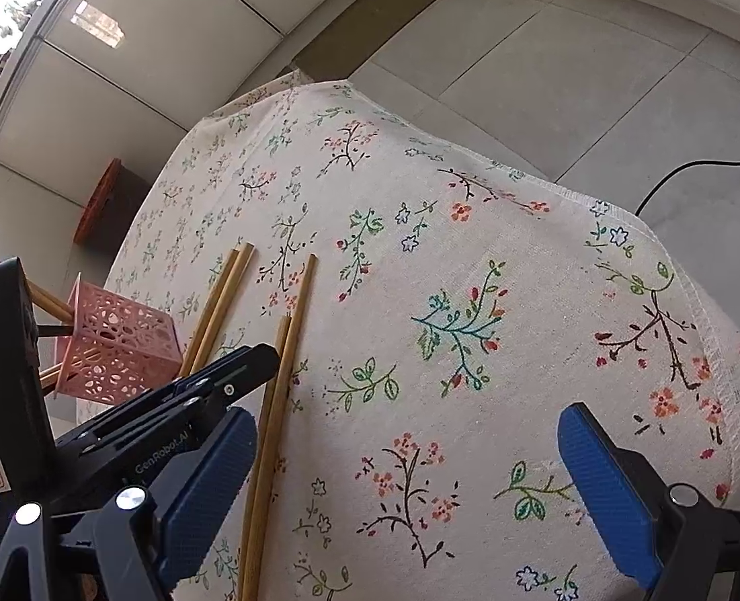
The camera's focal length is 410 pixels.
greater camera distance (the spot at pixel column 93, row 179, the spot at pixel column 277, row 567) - the spot at pixel column 93, row 179
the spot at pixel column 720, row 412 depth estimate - 9 cm
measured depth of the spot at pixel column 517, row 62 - 55 cm
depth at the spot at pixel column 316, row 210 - 26 cm
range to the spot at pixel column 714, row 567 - 4 cm
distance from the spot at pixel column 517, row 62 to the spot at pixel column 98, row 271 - 115 cm
